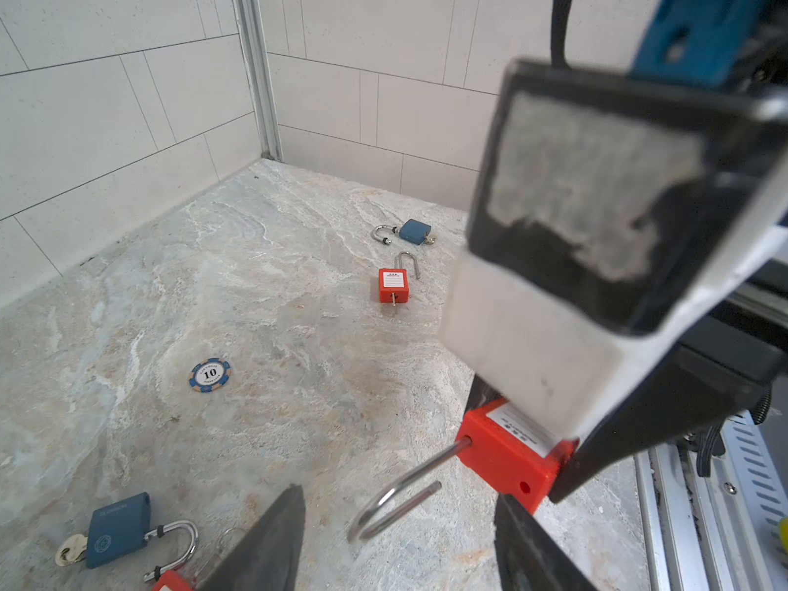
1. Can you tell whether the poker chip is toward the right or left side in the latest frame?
left
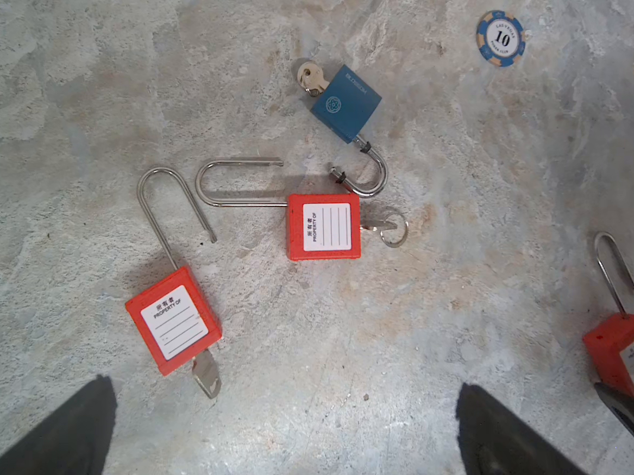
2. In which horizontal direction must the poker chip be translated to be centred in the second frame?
left
